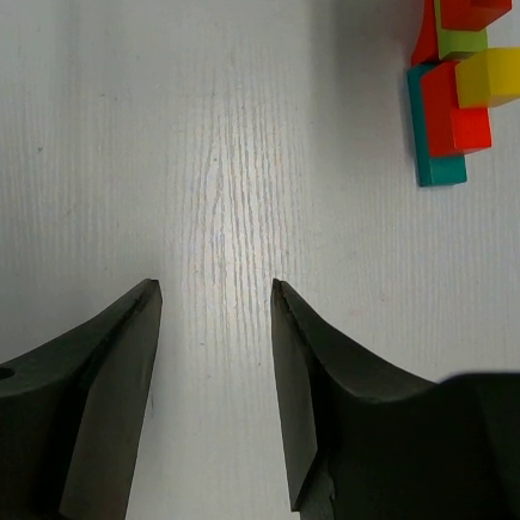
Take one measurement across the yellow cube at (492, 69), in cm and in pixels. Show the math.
Real span ≈ 2.9 cm
Edge pixels: (490, 49), (496, 105)
Apparent span = sqrt((496 - 490)^2 + (105 - 49)^2) = 56 px
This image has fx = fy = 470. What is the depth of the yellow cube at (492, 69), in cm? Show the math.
Distance from the camera = focal length * real span / apparent span = 470 * 2.9 / 56 = 24.3 cm
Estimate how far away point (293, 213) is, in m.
0.277
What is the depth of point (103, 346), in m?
0.093
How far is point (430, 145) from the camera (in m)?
0.281
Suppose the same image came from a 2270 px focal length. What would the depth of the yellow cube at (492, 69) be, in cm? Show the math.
Distance from the camera = focal length * real span / apparent span = 2270 * 2.9 / 56 = 117.6 cm
